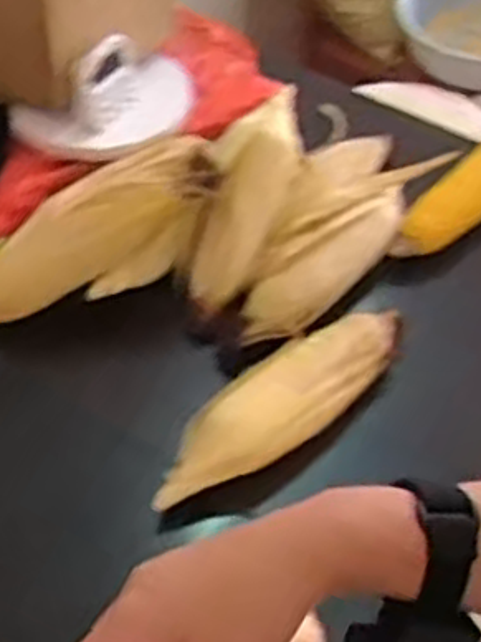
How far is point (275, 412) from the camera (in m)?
0.860
